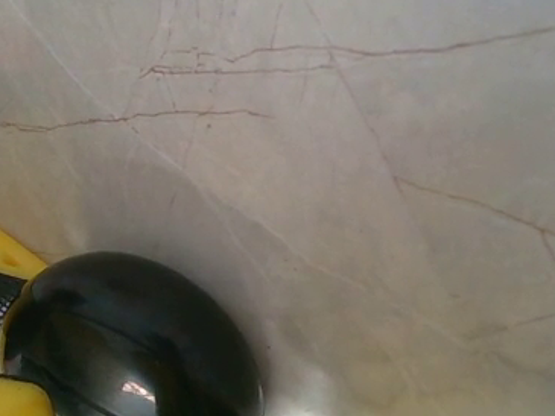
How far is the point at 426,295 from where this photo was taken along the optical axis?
0.081m

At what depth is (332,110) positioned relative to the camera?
0.256ft

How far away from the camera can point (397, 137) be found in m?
0.075

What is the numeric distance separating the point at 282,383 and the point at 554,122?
0.191 feet

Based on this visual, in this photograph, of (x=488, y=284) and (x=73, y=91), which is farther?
(x=73, y=91)

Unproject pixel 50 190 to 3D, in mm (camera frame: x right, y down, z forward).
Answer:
(-44, -3, 111)

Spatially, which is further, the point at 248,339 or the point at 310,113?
the point at 248,339

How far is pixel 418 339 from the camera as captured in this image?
0.084 m

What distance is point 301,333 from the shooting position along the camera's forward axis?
3.71 inches

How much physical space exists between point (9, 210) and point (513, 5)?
0.100 meters

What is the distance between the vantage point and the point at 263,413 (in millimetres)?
97

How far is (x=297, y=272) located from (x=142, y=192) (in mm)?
30

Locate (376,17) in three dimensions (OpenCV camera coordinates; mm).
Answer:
(11, -22, 71)

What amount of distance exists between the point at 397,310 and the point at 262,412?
30 millimetres

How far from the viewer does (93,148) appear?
101 millimetres

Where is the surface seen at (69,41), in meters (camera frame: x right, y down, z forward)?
(-0.034, -0.027, 0.095)

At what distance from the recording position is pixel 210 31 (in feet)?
0.269

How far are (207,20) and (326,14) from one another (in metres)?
0.017

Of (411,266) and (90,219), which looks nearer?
(411,266)

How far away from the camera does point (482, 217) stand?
0.243 feet

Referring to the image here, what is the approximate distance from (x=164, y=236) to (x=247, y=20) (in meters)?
0.040
